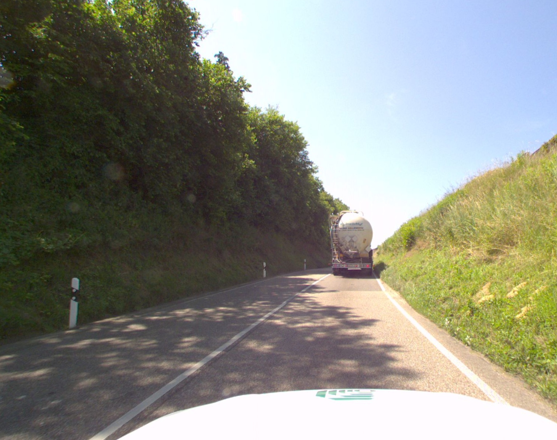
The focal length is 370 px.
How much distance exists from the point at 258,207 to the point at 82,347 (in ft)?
79.5

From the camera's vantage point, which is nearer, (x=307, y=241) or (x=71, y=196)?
(x=71, y=196)

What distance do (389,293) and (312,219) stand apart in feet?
135

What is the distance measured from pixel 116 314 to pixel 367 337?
22.1 feet

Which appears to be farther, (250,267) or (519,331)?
(250,267)

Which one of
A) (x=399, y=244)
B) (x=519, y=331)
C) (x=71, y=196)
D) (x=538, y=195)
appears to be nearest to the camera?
(x=519, y=331)

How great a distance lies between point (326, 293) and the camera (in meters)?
12.6

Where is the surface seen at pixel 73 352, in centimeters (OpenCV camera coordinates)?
(-308, 204, 620)

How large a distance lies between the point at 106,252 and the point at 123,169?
5760mm

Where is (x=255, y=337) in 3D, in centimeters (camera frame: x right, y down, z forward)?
(-36, 203, 647)

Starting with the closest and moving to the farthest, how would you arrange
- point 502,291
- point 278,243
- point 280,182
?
point 502,291 → point 280,182 → point 278,243

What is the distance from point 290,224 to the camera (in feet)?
145

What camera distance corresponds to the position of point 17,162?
12.4 m

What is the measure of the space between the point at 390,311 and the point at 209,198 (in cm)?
1708

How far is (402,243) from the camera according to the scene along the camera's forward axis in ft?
70.4

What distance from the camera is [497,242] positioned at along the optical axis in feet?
28.4

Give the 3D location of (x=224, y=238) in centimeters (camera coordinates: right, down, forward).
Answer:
(-302, 115, 2306)

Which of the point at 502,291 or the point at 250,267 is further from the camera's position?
the point at 250,267

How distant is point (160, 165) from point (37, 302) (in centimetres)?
892

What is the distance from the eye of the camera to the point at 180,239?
664 inches

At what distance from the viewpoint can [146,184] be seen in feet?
57.0

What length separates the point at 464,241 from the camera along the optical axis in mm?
10318

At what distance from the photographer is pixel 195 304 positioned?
11.1 m
